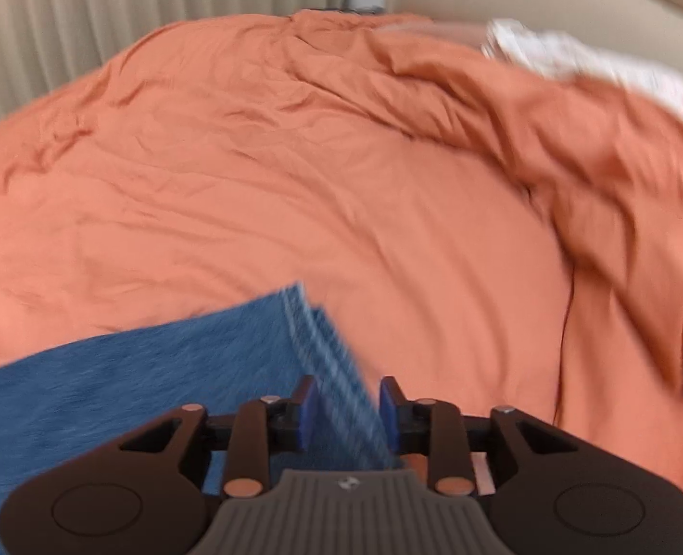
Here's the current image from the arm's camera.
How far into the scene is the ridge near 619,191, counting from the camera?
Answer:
24.7cm
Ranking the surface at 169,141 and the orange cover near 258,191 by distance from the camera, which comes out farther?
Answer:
The surface at 169,141
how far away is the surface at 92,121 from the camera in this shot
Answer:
50.2cm
